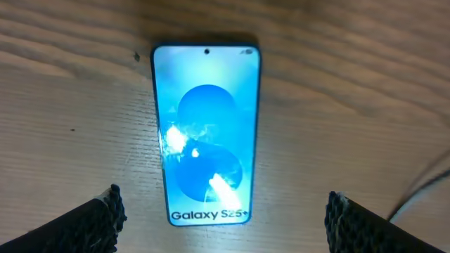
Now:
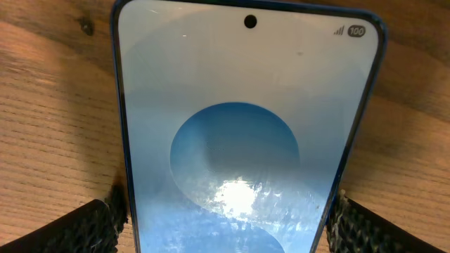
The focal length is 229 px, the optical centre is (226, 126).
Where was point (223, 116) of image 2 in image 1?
[201, 90]
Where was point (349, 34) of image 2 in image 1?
[246, 52]
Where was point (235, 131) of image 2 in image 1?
[207, 97]
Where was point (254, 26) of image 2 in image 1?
[208, 53]
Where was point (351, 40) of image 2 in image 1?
[247, 55]
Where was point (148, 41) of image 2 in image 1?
[166, 62]
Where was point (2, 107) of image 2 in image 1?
[95, 99]
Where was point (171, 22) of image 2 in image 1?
[175, 53]
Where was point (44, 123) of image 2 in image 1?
[115, 105]
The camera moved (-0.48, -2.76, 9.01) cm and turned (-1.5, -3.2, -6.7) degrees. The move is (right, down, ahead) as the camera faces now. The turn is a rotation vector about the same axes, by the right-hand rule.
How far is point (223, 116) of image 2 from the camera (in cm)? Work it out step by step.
Match in image 1: (201, 90)
Lens distortion: small
Corrected for the turn = (201, 90) rotated by (1.5, 3.2, 6.7) degrees = (218, 82)
Parallax in y = 82 - 116 = -34 px
Pixels from centre = 82 - 126 = -44 px
Depth = (focal length * move down - pixels from centre * move ahead) / parallax = (229 * (-2.76) - (-44) * 9.01) / (-34) = (-632.04 - (-396.44)) / (-34) = -235.6 / (-34) = 6.9 cm
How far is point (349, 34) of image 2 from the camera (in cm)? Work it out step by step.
Match in image 1: (246, 52)
Lens distortion: small
Corrected for the turn = (246, 52) rotated by (1.5, 3.2, 6.7) degrees = (268, 48)
Parallax in x = 268 - 349 = -81 px
Pixels from centre = 268 - 226 = 42 px
Depth = (focal length * move right - pixels from centre * move ahead) / parallax = (229 * (-0.48) - 42 * 9.01) / (-81) = (-109.92 - 378.42) / (-81) = -488.34 / (-81) = 6.0 cm
